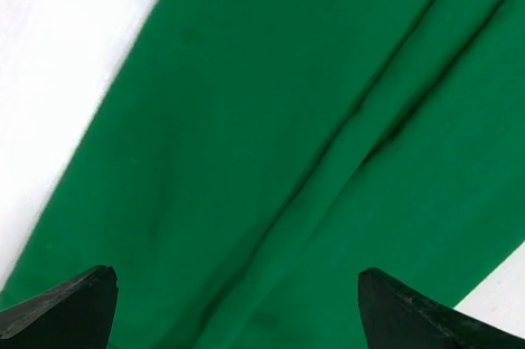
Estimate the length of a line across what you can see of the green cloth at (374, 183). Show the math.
Physical size ~ 20.8 cm
Endpoints: (132, 50), (506, 256)
Size in the image = sqrt((506 - 132)**2 + (256 - 50)**2) = 427 px
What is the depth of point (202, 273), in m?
0.22
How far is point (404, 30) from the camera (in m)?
0.18
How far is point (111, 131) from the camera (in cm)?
19.2
